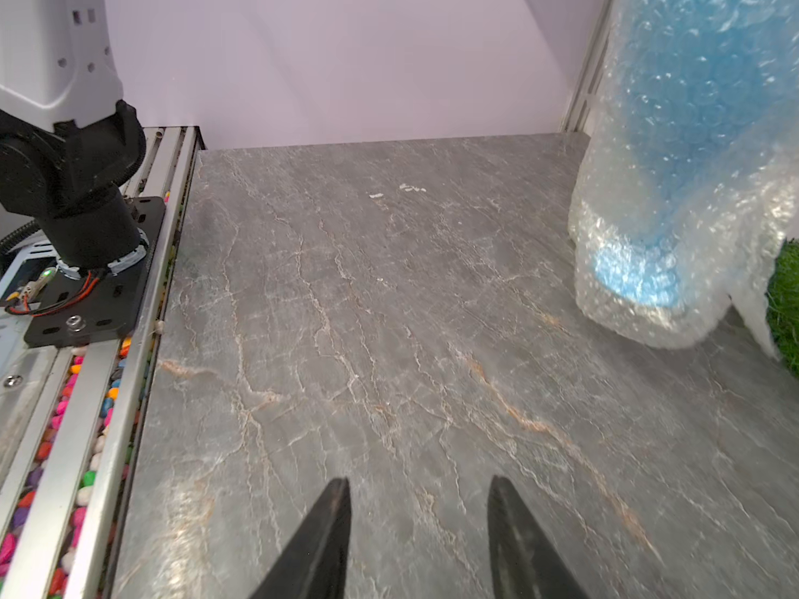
required lateral move for the bubble wrap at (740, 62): Right.
remaining TCP advance to the bubble wrap: 0.114 metres.
